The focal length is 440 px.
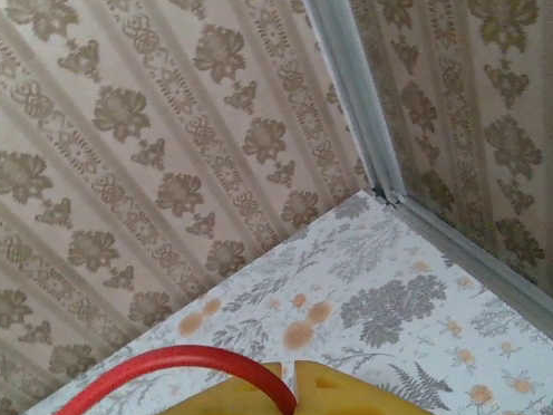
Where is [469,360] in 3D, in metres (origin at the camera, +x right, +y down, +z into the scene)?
(0.199, 0.158, 0.438)

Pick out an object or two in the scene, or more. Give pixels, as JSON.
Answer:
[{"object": "thin red cable", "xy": [146, 369]}]

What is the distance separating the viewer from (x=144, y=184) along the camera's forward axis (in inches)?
22.87

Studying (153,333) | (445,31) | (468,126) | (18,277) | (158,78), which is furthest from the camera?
(153,333)

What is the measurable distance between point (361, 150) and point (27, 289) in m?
0.519

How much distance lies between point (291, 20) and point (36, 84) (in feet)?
1.016

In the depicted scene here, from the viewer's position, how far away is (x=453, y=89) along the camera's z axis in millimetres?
443

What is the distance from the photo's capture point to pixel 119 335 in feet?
2.203

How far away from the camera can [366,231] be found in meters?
0.631

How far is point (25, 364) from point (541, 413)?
2.164 ft

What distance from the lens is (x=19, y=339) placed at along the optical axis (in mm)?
610

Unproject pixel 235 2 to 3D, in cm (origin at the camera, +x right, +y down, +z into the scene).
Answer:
(-4.8, -24.2, 52.1)

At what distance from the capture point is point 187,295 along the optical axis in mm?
688

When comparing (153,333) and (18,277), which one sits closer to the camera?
(18,277)

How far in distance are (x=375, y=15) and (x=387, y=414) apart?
0.502 meters

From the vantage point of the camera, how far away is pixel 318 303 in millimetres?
571

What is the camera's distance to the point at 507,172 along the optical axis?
438 mm
